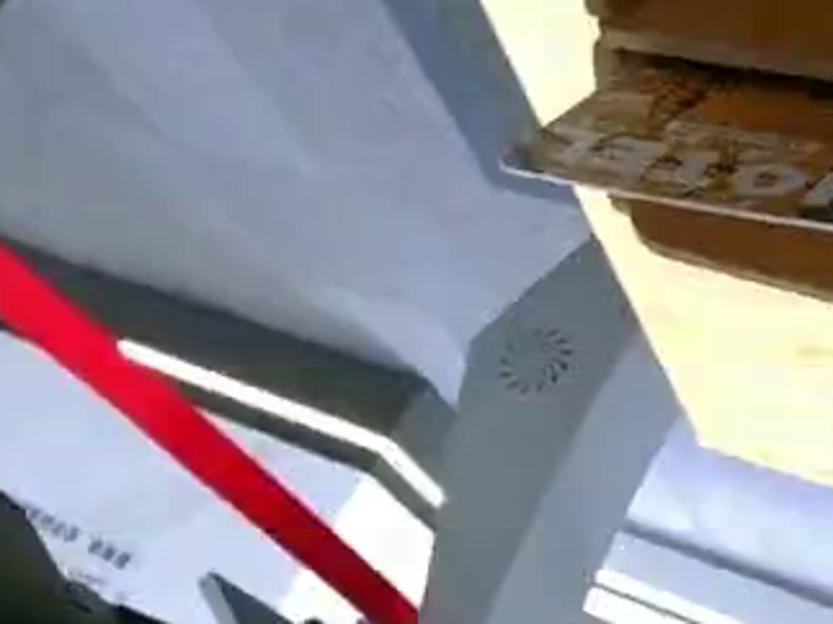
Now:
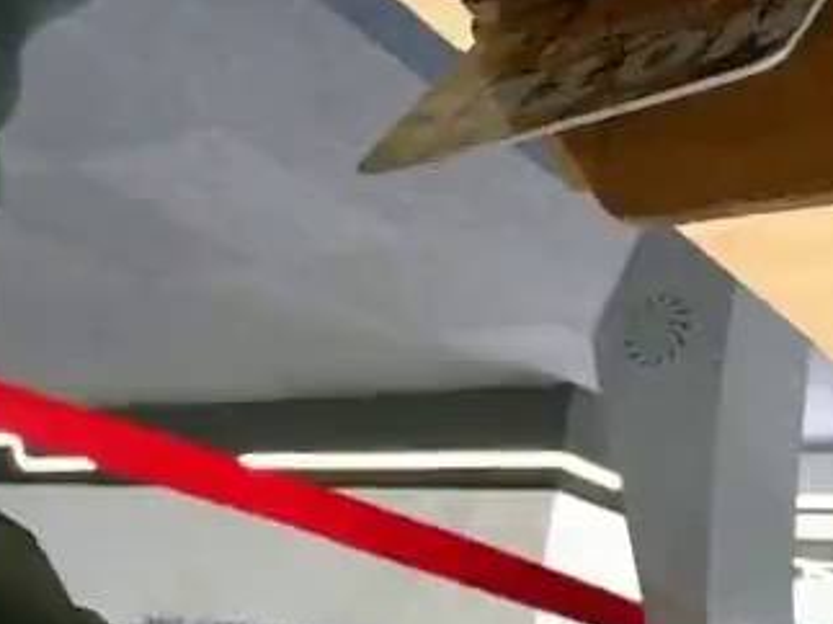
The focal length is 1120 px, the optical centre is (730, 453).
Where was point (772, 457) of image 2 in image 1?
[596, 524]
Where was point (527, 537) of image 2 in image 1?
[325, 505]
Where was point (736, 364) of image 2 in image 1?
[596, 423]
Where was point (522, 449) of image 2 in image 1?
[349, 422]
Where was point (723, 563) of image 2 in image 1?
[512, 598]
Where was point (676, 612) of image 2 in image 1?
out of view
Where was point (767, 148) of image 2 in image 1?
[788, 240]
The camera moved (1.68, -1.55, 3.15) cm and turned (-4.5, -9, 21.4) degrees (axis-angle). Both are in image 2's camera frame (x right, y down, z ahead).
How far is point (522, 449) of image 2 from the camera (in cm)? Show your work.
Match in image 1: (349, 422)
Lens distortion: small
Corrected for the turn = (349, 422) rotated by (4.5, 9, -21.4) degrees = (531, 443)
Disparity in x = 531 - 522 = 9 px, too small to triangulate
Depth by eye ≈ 290.4 cm
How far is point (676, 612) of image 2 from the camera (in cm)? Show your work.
Match in image 1: out of view, so can't triangulate
Depth by eye ≈ 119.7 cm
